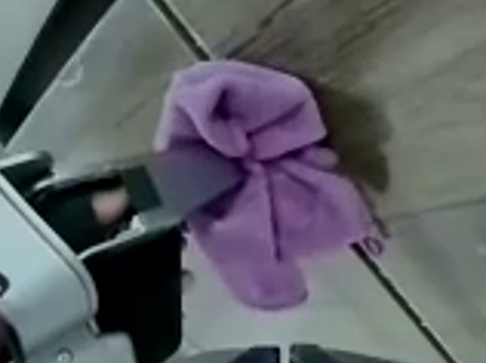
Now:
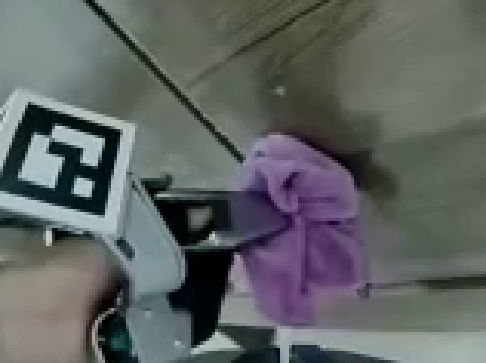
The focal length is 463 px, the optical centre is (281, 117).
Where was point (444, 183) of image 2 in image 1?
out of view
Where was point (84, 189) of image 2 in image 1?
moved
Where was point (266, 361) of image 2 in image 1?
on the gripper
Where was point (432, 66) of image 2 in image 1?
out of view
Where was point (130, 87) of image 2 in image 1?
hidden
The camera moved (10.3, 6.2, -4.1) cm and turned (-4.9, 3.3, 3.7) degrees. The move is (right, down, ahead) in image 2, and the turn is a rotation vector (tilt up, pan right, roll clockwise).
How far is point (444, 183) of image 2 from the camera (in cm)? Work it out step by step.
Same point in image 1: out of view, so can't triangulate
Depth by eye ~ 28.5 cm
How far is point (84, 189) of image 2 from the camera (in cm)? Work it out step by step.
Same point in image 1: it moved, so can't triangulate
Depth by eye ~ 20.5 cm
